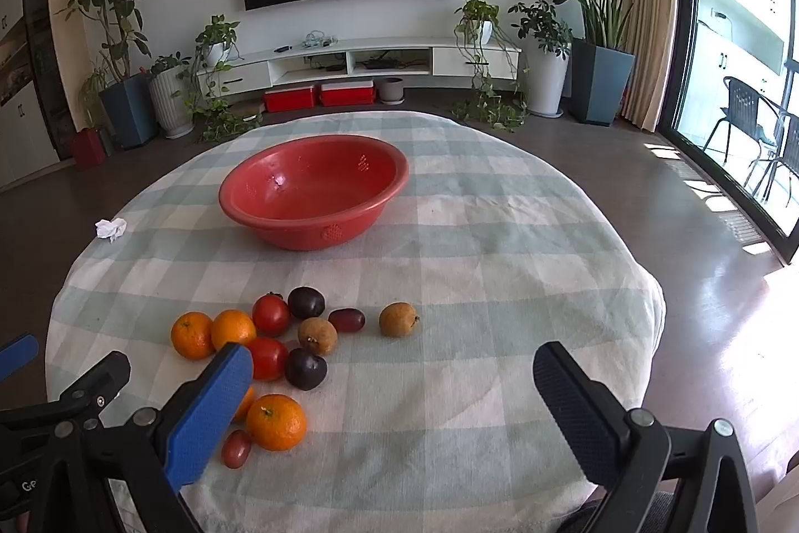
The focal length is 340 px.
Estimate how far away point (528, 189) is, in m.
0.40
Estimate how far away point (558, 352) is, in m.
0.09
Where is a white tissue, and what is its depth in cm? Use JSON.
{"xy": [107, 228], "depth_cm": 34.2}
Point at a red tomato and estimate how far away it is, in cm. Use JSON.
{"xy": [271, 316], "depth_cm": 23.8}
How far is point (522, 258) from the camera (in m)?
0.30
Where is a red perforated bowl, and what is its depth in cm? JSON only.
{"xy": [311, 193], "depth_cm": 40.3}
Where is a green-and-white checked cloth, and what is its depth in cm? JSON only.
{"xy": [435, 463], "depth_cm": 17.3}
